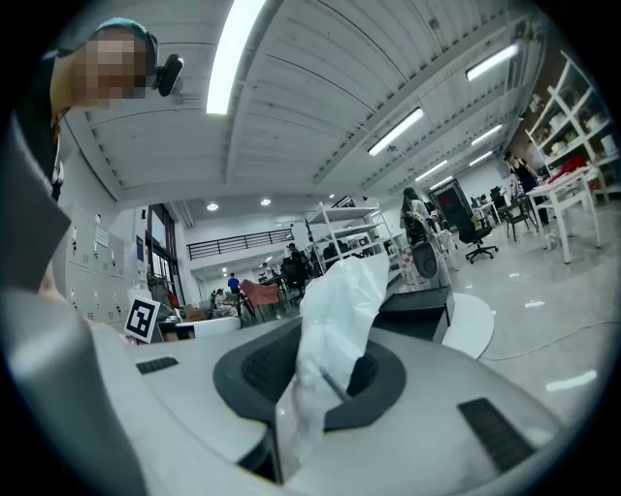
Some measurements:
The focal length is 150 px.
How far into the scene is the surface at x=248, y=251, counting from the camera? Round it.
Roughly 8.0 m from the viewpoint.

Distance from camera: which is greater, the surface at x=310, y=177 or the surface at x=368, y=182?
I think the surface at x=368, y=182.

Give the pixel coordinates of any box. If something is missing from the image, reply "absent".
x=416, y=308

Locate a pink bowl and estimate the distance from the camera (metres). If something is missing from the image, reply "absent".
absent

